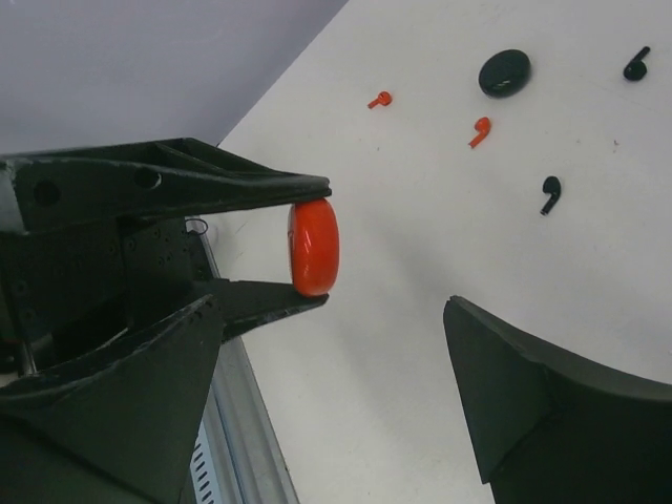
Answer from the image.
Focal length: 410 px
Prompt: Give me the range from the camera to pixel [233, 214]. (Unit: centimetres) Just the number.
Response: 60.2

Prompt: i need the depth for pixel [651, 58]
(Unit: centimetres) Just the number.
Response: 33.6

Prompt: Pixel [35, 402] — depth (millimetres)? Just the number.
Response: 57

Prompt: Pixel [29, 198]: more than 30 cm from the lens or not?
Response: no

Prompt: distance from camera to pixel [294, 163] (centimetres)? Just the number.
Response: 56.4

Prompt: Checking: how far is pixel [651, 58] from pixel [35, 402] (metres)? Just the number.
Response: 0.452

